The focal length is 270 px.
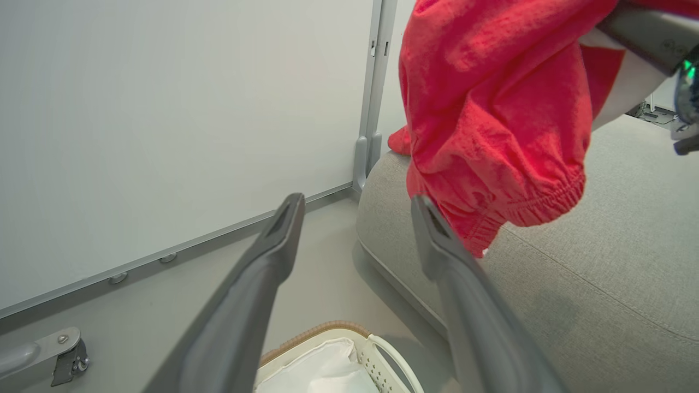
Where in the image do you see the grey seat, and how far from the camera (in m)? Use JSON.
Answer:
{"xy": [590, 284], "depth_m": 0.306}

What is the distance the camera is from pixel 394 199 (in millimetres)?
487

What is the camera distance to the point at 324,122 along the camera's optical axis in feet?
2.301

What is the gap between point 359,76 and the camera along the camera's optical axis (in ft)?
2.307

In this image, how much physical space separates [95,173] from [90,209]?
0.073 m

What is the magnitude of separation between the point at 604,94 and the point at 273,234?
0.630ft

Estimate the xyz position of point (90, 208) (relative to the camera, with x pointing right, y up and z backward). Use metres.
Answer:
(-0.466, -0.038, -0.454)

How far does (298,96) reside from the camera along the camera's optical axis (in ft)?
2.027

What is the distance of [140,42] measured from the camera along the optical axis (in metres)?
0.393

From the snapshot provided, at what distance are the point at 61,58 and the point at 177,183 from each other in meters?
0.265

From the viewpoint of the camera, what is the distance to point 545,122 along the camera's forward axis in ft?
0.456

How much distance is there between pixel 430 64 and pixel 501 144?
5.9cm

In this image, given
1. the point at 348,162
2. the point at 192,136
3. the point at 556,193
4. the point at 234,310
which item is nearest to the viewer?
the point at 234,310

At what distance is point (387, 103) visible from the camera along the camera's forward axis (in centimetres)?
82.2

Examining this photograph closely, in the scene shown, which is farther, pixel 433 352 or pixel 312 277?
pixel 312 277

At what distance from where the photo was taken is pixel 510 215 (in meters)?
0.158

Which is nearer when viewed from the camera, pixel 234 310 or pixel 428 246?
pixel 234 310

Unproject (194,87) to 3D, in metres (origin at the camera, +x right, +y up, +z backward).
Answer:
(-0.283, 0.183, -0.473)
